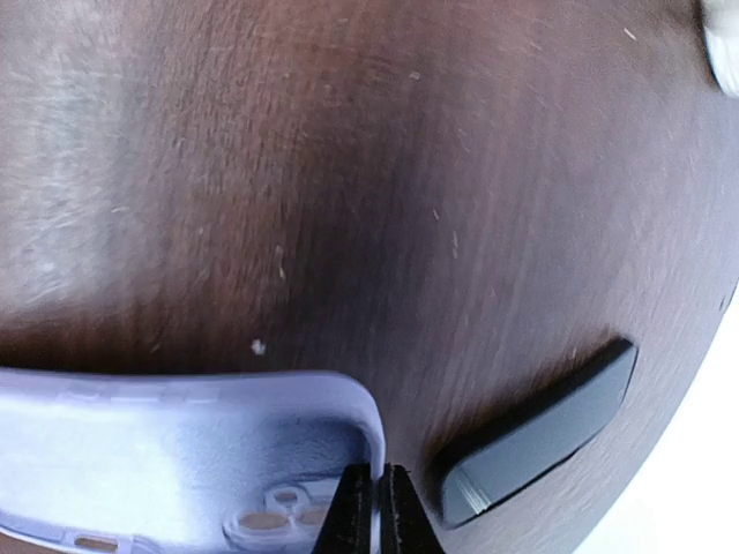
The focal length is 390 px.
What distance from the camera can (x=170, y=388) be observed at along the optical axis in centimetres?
9.2

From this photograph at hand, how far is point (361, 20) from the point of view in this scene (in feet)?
0.28

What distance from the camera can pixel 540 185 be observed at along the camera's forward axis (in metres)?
0.13

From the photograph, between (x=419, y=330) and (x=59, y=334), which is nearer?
(x=59, y=334)

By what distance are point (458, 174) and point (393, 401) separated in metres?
0.08

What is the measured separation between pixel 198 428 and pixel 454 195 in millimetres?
102

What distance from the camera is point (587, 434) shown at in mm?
218

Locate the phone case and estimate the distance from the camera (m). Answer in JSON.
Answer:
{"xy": [172, 449], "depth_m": 0.095}

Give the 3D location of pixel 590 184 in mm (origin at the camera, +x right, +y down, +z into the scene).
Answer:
(90, -38, 144)

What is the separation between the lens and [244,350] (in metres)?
0.11

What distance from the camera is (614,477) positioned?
374mm

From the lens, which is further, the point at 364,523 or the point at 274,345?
the point at 274,345

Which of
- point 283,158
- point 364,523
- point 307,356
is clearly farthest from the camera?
point 307,356

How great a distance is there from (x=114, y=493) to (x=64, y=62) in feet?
0.41

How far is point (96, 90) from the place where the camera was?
66 mm

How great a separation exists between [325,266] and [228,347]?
36 millimetres

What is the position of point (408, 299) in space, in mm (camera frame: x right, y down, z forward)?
(11, 8, 125)

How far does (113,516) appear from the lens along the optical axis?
0.321 feet
